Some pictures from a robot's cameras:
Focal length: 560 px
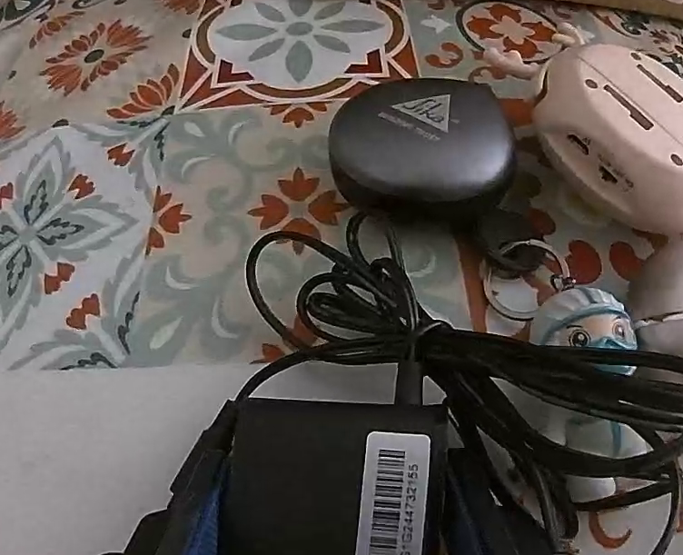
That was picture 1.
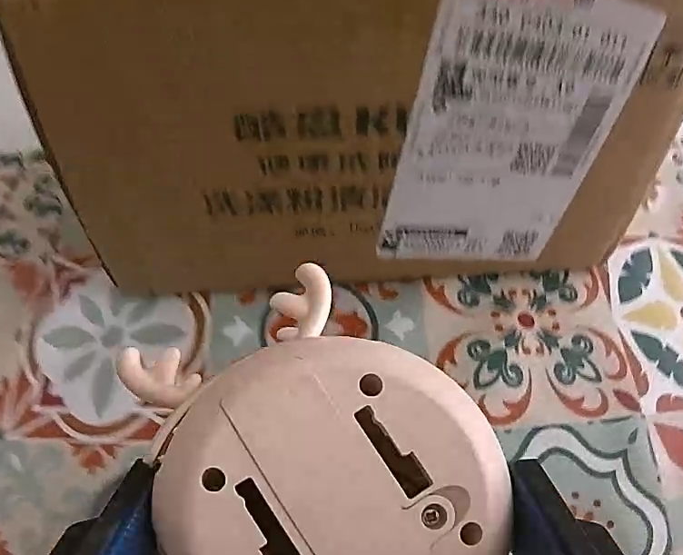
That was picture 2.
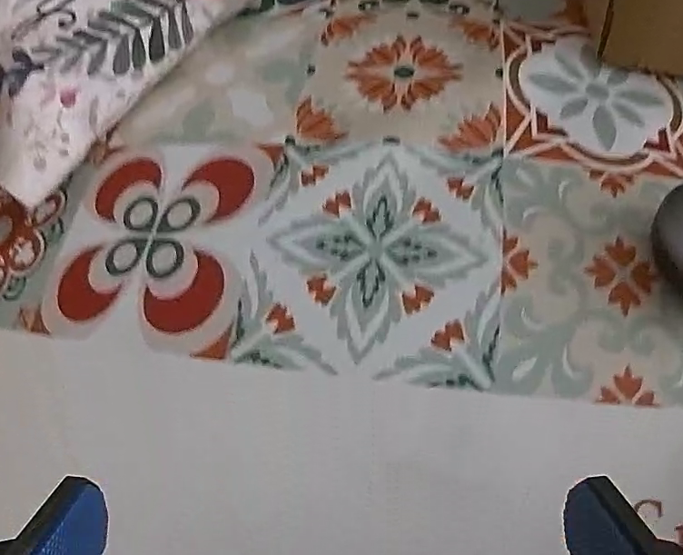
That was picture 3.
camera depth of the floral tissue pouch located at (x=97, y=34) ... 22.7 cm.
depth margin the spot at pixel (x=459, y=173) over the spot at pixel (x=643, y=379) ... 5.0 cm.
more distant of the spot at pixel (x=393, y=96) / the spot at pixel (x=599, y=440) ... The spot at pixel (x=393, y=96).
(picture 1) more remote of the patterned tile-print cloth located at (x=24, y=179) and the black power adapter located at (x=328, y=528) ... The patterned tile-print cloth.
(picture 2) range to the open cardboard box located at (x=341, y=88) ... 16.5 cm.
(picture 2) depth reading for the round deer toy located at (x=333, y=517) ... 9.3 cm.
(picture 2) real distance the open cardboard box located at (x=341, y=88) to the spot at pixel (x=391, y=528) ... 12.6 cm.
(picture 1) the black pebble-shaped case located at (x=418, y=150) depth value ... 14.7 cm.
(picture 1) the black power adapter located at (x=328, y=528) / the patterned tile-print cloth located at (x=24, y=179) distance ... 16.9 cm.
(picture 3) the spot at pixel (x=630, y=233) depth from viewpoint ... 19.9 cm.
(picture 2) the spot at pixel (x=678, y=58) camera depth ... 15.6 cm.
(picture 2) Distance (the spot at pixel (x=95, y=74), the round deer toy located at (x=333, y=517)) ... 14.1 cm.
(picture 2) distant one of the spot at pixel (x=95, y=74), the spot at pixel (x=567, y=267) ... The spot at pixel (x=567, y=267).
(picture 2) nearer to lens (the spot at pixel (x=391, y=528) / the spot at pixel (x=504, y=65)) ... The spot at pixel (x=391, y=528).
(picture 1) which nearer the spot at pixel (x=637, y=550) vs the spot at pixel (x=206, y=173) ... The spot at pixel (x=637, y=550).
